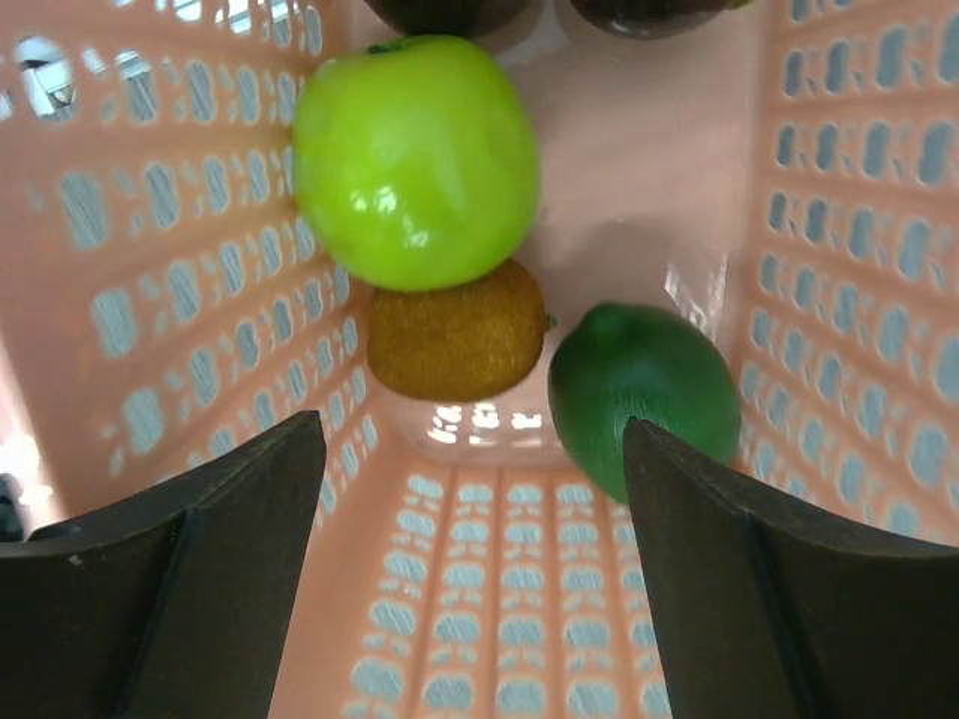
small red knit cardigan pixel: not found
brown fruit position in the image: <457, 331>
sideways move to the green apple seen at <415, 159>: left by 1.6 centimetres
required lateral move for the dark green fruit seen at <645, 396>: right
